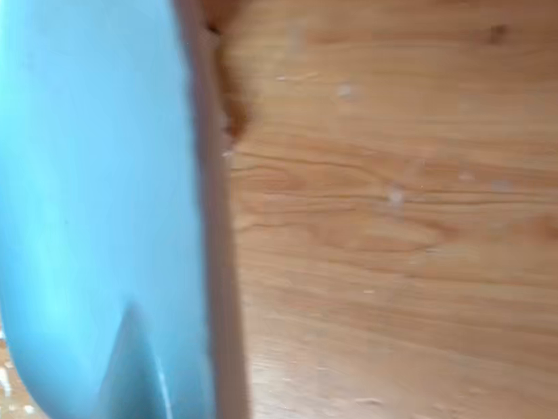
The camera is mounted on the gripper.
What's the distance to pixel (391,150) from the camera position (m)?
Somewhere near 0.199 meters.

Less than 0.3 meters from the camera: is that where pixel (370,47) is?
Yes.

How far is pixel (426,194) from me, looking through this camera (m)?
It's 0.197 meters away.

